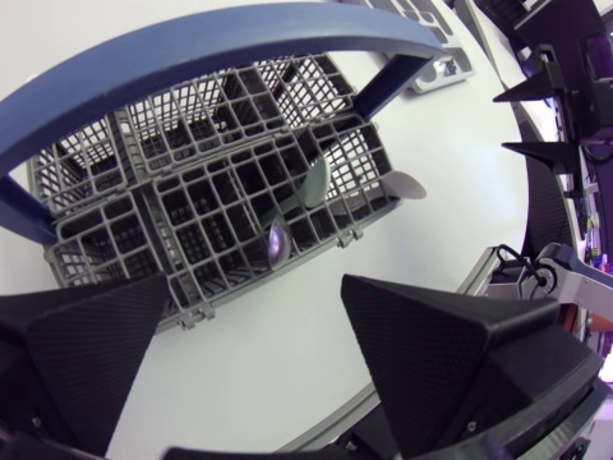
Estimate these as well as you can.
(1) What distance is there between the blue handle at (178, 64) and the metal spoon at (277, 240) in cm? A rough figure will do. Spell it out.
Solution: ten centimetres
(2) The metal spoon at (277, 240) nearer to the lens than the blue handle at (178, 64)?
Solution: no
(3) Looking at this photo, is the spot at pixel (130, 308) farther from the camera than the spot at pixel (362, 330)?
Solution: no
(4) Give me the range from the camera to the spot at pixel (428, 152). [cm] A rough figure will do. Spell it out.
Solution: forty centimetres
(5) Give me the depth of the spot at pixel (313, 403). [cm] A rough figure will do. Spell it out.
Solution: twenty-eight centimetres
(6) Estimate the distance from the camera to the spot at pixel (84, 13). [cm] A rough figure will do. Spell it out.
Solution: twenty-one centimetres
(7) is the spot at pixel (58, 13) behind the spot at pixel (464, 285) depth-wise
Solution: no
(8) Tell me how far it is between the spot at pixel (313, 403) and the spot at pixel (362, 330). [cm] A rough figure will do. Spell it out.
Solution: twenty-four centimetres
